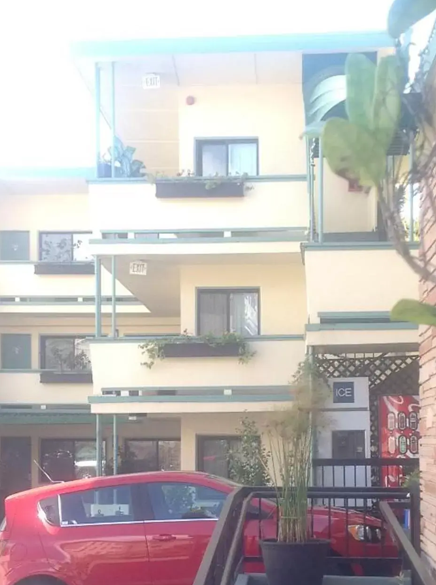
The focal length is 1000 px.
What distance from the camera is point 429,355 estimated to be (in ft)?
17.9

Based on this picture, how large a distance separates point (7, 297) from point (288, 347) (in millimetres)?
10772

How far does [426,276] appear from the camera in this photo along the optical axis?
156 cm

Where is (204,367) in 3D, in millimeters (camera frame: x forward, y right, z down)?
(18630, -250, 1399)

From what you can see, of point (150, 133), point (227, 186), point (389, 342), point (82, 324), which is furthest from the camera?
point (82, 324)

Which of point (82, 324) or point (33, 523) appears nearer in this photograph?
point (33, 523)

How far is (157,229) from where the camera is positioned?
738 inches

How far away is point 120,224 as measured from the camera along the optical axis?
61.9ft

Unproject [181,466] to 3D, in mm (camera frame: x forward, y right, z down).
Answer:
(21183, -772, 3708)

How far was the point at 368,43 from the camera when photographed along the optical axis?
59.7ft

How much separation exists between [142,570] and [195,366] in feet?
28.5

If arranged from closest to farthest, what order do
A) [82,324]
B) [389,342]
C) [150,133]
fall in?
[389,342], [150,133], [82,324]

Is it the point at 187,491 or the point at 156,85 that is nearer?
the point at 187,491

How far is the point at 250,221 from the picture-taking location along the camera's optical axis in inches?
743

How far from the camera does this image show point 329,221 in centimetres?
1841

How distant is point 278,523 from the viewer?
8.10 meters

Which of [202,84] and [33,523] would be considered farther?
[202,84]

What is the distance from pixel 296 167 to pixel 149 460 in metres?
10.0

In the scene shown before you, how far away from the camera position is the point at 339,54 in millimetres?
18623

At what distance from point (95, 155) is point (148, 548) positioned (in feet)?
35.7

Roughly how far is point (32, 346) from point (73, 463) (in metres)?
3.36

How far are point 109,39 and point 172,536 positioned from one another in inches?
429

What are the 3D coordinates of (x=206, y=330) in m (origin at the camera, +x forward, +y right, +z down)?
(20.02, -0.23, 0.76)
